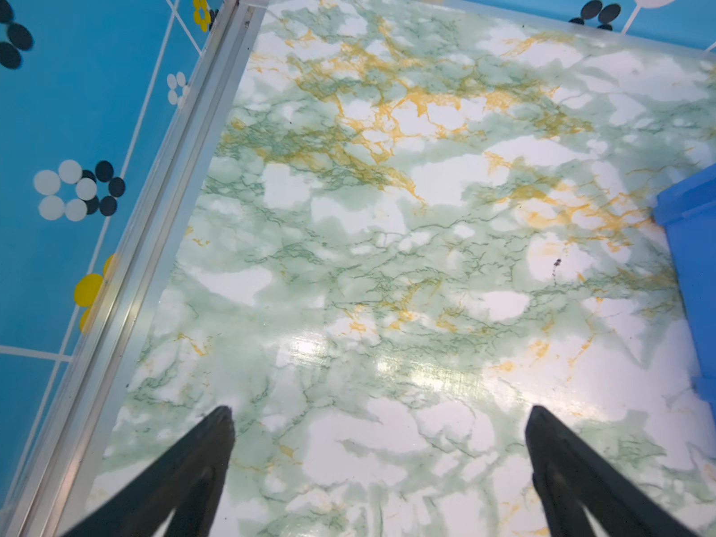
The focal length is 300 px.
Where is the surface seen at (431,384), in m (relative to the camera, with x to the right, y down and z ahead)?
(0.059, 0.084, 0.236)

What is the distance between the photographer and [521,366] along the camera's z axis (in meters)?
0.238

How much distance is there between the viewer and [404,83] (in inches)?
11.30

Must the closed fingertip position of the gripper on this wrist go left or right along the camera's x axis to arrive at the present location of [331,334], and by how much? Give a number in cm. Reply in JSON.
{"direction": "left", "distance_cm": 2.5}

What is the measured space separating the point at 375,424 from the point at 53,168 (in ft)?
0.963

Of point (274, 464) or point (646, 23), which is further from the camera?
point (646, 23)

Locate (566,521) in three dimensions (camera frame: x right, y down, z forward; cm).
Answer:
(5.3, 6.0, 7.7)

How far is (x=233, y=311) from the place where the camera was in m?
0.248

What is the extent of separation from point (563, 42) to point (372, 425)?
0.402 m

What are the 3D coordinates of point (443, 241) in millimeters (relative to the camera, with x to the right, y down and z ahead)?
(75, -23, 257)

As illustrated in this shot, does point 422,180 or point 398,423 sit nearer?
point 398,423

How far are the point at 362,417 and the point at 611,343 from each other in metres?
0.210

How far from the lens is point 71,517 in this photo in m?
0.244

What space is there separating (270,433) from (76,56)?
0.291 meters

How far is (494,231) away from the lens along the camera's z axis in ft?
0.848

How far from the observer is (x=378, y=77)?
288 millimetres

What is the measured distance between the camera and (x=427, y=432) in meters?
0.230

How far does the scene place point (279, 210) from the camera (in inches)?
10.36

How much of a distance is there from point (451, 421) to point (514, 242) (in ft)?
0.486

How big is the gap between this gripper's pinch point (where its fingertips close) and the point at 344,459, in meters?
0.156

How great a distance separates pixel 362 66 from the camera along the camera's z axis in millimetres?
290

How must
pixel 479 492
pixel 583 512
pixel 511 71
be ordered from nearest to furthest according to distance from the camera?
pixel 583 512 → pixel 479 492 → pixel 511 71

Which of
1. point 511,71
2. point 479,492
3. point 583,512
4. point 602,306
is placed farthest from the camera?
point 511,71

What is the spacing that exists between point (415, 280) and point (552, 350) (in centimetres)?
12.2

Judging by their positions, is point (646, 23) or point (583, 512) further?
point (646, 23)

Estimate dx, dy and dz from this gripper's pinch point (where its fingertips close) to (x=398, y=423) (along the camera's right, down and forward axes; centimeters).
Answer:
(2.7, 6.3, 13.5)

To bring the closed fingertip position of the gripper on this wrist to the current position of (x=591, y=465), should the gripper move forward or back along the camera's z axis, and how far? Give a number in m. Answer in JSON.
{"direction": "back", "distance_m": 0.029}
